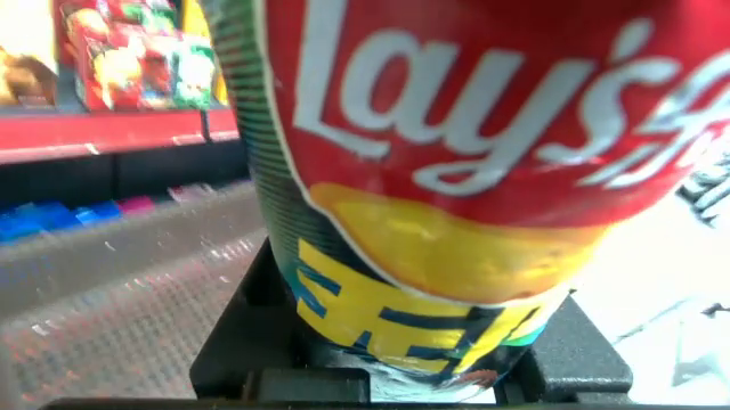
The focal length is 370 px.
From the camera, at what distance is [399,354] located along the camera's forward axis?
7.0cm

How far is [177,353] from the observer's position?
422 millimetres

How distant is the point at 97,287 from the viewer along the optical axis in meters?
0.424

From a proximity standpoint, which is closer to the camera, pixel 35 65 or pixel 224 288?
pixel 35 65

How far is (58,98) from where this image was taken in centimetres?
41.3

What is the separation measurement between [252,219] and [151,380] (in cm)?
23.4

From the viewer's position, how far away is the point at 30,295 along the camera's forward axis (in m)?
0.378

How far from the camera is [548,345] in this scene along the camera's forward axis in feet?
0.255

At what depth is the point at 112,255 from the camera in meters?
0.423

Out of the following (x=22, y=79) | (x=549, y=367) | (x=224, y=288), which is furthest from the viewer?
(x=224, y=288)

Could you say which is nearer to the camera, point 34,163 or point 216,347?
point 216,347

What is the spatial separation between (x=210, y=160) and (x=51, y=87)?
0.704 ft

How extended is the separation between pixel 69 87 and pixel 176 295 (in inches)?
10.35

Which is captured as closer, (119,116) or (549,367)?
(549,367)

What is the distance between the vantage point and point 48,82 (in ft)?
1.313

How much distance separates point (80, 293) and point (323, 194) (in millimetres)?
480

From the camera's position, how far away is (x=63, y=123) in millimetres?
426

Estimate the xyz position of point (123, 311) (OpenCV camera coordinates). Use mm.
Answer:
(-269, 124, 428)

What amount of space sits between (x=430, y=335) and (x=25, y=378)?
454 mm

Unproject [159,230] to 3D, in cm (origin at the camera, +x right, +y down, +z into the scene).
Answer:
(-24.1, 3.4, 45.1)

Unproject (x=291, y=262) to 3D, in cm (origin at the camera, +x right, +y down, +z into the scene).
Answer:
(-1.2, 1.0, 6.5)

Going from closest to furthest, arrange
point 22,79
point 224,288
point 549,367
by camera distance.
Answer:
point 549,367, point 22,79, point 224,288

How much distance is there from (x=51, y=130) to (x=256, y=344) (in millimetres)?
482
